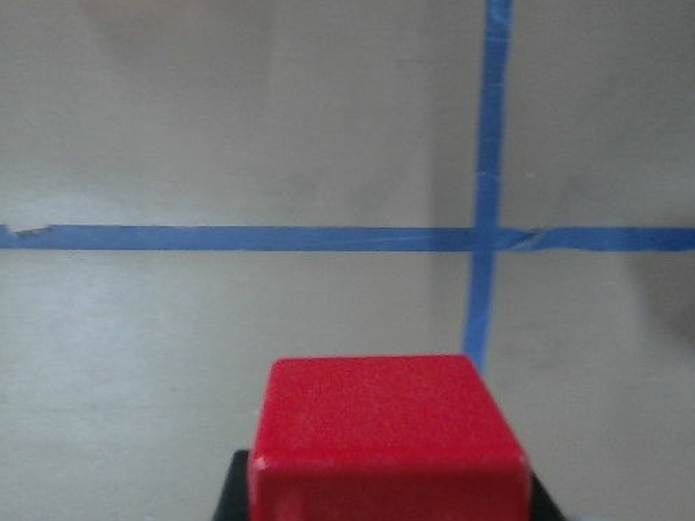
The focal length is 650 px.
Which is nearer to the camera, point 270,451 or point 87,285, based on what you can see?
point 270,451

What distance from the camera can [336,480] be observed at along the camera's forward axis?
120 mm

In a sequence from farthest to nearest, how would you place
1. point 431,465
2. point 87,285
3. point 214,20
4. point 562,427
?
1. point 562,427
2. point 87,285
3. point 214,20
4. point 431,465

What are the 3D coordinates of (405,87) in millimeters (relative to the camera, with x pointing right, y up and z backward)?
(22, 65, -246)

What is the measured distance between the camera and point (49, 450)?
0.905 feet

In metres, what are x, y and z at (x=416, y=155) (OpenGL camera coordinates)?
(0.027, 0.041, -0.253)

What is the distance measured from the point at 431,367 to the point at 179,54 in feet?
0.516

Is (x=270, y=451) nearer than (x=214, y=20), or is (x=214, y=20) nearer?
(x=270, y=451)

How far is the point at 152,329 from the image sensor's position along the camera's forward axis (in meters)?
0.265

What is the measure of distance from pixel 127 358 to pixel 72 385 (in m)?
0.026

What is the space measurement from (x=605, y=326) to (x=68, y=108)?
230mm

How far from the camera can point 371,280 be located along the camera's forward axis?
0.264m

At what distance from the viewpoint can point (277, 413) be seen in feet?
0.442

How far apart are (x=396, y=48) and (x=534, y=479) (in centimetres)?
16.5

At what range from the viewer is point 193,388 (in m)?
0.272

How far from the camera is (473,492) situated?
0.122 m

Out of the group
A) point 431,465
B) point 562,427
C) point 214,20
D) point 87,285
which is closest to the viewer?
point 431,465

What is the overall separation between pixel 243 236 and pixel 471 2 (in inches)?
4.84

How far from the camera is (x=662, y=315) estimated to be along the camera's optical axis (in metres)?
0.272

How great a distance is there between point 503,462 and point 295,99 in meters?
0.165

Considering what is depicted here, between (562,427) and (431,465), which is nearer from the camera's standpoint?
(431,465)

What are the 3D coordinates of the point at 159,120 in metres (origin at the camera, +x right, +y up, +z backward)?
(-0.072, 0.053, -0.245)

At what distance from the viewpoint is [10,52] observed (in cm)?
23.7
